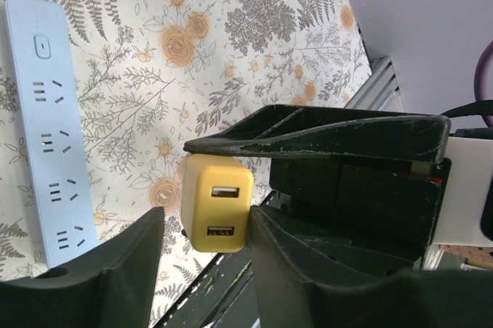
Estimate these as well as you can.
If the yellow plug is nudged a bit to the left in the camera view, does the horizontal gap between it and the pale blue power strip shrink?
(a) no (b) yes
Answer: b
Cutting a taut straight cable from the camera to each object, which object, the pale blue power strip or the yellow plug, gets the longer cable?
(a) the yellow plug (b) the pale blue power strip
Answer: b
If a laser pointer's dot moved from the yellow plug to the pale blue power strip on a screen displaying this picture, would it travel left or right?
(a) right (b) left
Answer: b
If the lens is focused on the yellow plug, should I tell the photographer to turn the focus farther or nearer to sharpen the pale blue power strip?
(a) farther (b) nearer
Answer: a
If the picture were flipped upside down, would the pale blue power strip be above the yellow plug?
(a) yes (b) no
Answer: b
